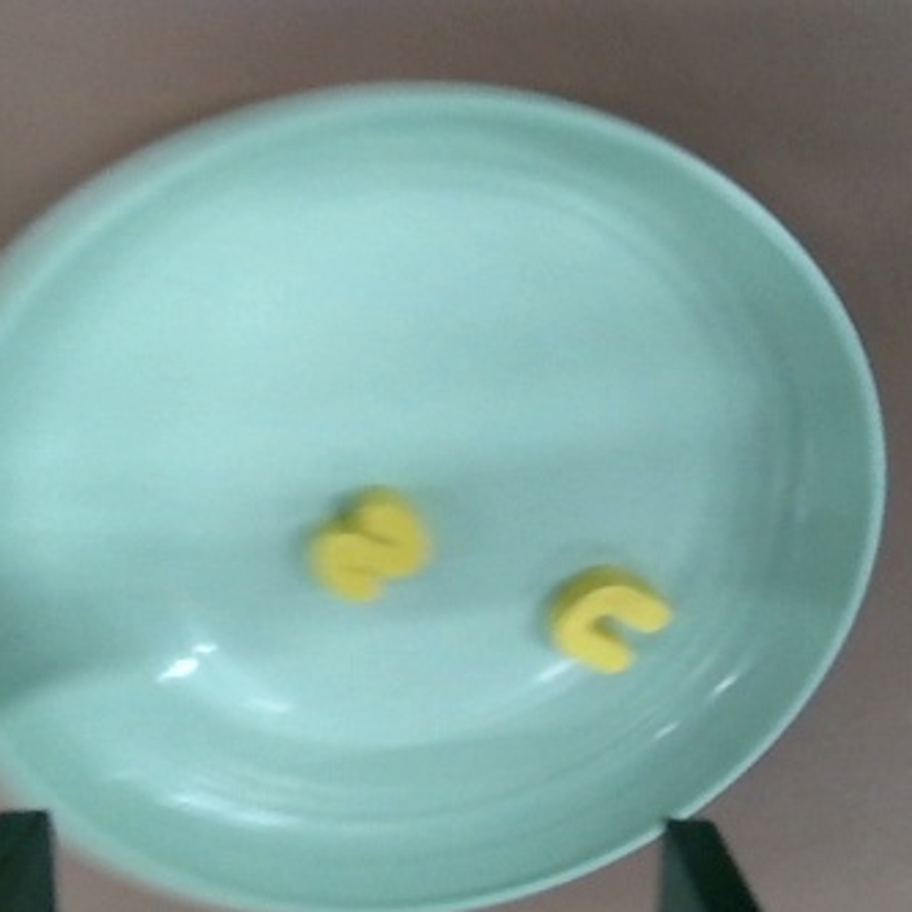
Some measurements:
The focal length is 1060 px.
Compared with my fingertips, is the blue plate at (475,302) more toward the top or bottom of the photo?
top
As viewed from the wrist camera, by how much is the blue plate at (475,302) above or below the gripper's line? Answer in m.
up 0.085
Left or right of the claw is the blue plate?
right
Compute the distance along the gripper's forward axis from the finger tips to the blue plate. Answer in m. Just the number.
0.061
